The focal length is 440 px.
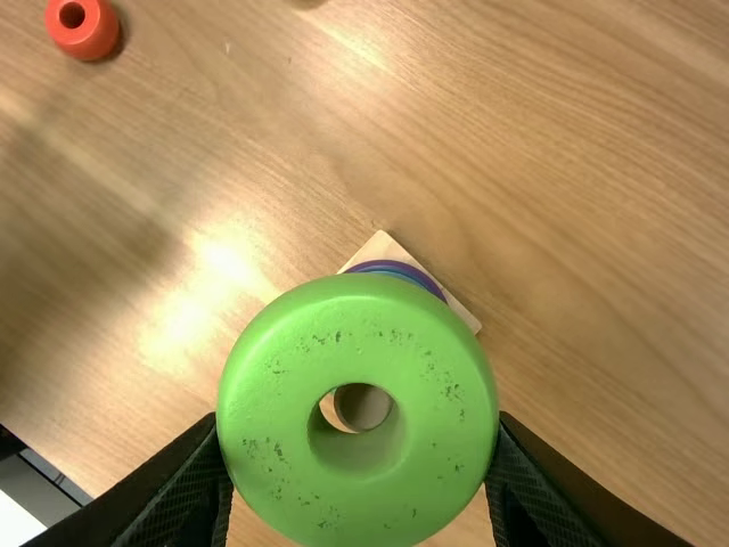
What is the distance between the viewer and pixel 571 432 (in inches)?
10.77

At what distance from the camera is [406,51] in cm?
28.3

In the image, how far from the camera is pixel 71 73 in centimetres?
29.8

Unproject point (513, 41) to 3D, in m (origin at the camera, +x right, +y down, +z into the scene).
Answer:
(0.099, -0.149, 0.279)

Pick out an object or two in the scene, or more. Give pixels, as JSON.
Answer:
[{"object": "light green ring", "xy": [256, 446]}]

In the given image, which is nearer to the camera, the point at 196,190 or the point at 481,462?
the point at 481,462

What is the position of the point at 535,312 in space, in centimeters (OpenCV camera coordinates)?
(11.2, 2.3, 27.6)

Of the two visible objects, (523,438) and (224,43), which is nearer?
(523,438)

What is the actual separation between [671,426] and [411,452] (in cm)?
26.9

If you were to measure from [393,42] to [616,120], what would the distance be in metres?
0.149

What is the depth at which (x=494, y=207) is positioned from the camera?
0.914 ft

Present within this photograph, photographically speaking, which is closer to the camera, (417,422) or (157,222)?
(417,422)

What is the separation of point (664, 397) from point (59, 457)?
0.394m

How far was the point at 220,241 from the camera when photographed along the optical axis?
289 mm

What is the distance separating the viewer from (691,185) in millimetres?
271

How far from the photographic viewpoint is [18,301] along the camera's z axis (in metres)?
0.297

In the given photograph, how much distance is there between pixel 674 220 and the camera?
27.2cm

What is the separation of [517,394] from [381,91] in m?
0.211
